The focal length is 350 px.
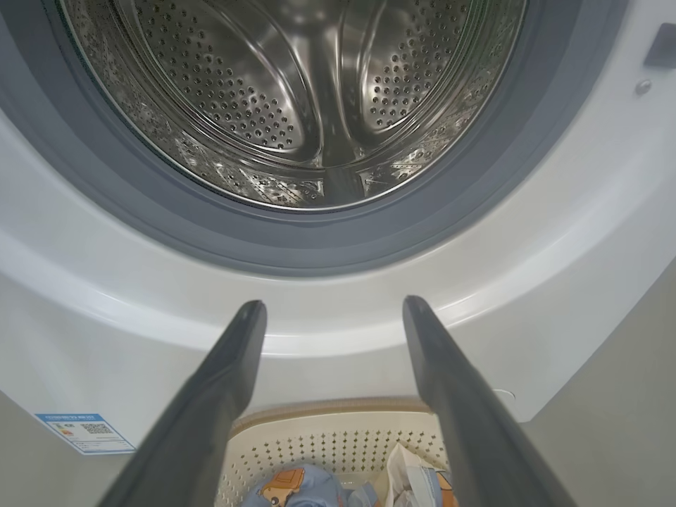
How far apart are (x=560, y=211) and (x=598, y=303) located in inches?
4.32

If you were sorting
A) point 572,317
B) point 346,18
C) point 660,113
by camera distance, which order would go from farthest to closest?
point 346,18 > point 572,317 > point 660,113

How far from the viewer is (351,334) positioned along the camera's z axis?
0.309 metres

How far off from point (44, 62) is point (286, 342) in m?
0.244

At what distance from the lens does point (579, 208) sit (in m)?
0.238

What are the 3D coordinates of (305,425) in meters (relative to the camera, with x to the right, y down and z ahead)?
(-0.033, 0.176, 0.361)

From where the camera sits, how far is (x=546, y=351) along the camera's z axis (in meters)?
0.336

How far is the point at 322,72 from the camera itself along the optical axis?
42.1cm

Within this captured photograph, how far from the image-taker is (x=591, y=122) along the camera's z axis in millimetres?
199

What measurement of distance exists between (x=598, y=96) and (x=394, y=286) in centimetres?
18.0

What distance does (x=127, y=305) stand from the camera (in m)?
0.262

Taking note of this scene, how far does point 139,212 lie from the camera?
21.6 centimetres

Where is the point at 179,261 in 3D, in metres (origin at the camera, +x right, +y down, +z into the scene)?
(-0.111, 0.006, 0.245)

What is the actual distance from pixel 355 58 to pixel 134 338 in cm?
37.3

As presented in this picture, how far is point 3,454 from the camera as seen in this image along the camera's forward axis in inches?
16.69

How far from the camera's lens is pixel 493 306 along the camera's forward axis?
0.927 feet

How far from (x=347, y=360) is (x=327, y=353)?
2.0 cm

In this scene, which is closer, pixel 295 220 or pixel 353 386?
pixel 295 220

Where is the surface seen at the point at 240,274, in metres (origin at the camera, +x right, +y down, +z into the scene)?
(-0.072, 0.015, 0.260)

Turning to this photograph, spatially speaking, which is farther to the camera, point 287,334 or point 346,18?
point 346,18

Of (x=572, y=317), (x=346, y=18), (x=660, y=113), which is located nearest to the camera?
(x=660, y=113)

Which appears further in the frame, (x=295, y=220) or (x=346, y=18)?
(x=346, y=18)

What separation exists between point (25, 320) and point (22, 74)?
0.182 metres
